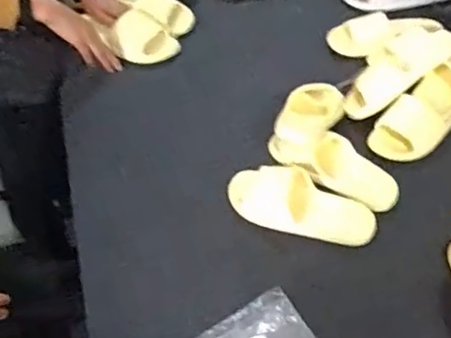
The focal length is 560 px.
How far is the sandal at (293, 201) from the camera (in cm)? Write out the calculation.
Edges: (227, 185), (376, 219)
True size ≈ 25.3 cm
Size in pixels = √((376 - 227)² + (219 - 185)²) = 153 px
Depth = focal length · true size / size in pixels = 560 · 25.3 / 153 = 92.6 cm
